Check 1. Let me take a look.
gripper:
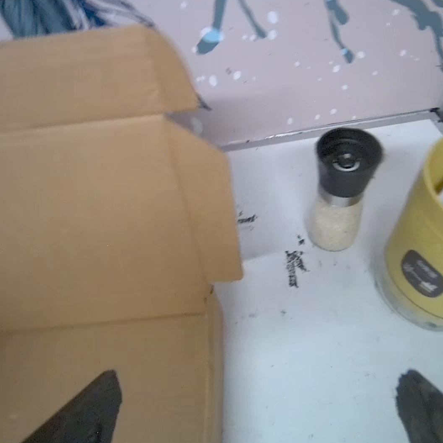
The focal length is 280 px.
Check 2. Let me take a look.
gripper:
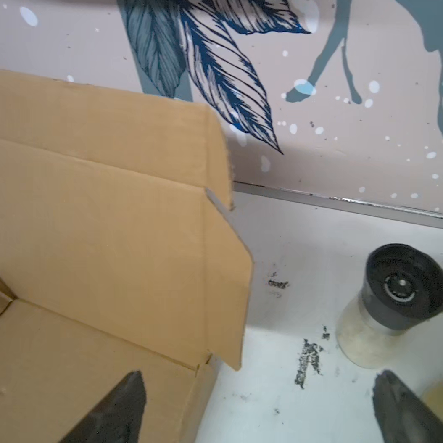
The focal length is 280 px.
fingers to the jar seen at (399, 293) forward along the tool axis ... 0.11m
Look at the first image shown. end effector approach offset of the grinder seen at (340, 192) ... 0.20m
